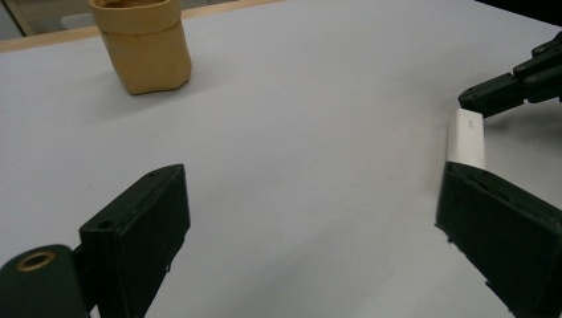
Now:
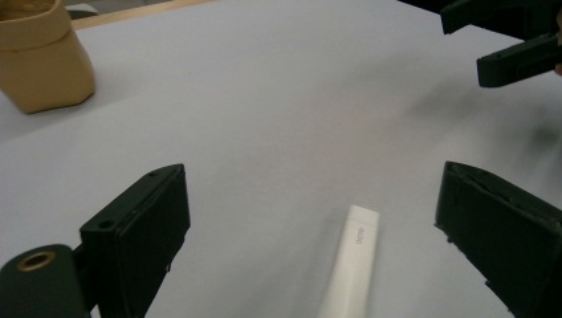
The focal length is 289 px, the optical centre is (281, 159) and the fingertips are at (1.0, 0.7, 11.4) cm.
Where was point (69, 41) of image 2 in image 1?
[178, 30]
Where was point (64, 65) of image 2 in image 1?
[171, 52]
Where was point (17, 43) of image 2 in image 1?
[139, 28]
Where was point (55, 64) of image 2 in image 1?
[164, 50]
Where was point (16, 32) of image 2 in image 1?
[140, 18]
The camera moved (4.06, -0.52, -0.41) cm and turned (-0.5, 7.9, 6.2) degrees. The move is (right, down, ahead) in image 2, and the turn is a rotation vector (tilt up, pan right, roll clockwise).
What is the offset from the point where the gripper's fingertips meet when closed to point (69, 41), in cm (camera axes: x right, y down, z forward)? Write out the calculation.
In image 1: (178, 30)
Lens distortion: small
Without the rotation = (178, 30) rotated by (0.5, -7.9, -6.2) degrees = (115, 33)
Parallax in x = 115 - 69 = 46 px
Pixels from centre = 115 - 281 = -166 px
Depth = (focal length * move right - pixels from centre * move ahead) / parallax = (289 * 4.06 - (-166) * (-0.41)) / 46 = (1173.34 - 68.06) / 46 = 1105.28 / 46 = 24.0 cm
Right of the camera: about -17.8 cm
Down from the camera: about -9.9 cm
From the fingertips = (right, down, depth) - fingertips = (-17.8, -9.9, 24.0) - (1.0, 0.7, 11.4) = (-18.8, -10.6, 12.6) cm
If I closed now, would that point be between the fingertips? no
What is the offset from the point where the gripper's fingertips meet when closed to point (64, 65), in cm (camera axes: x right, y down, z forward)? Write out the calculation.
In image 1: (171, 52)
Lens distortion: small
Without the rotation = (171, 52) rotated by (0.5, -7.9, -6.2) degrees = (110, 57)
Parallax in x = 110 - 64 = 46 px
Pixels from centre = 110 - 281 = -171 px
Depth = (focal length * move right - pixels from centre * move ahead) / parallax = (289 * 4.06 - (-171) * (-0.41)) / 46 = (1173.34 - 70.11) / 46 = 1103.23 / 46 = 24.0 cm
Right of the camera: about -18.3 cm
Down from the camera: about -7.9 cm
From the fingertips = (right, down, depth) - fingertips = (-18.3, -7.9, 24.0) - (1.0, 0.7, 11.4) = (-19.3, -8.6, 12.6) cm
If I closed now, would that point be between the fingertips? no
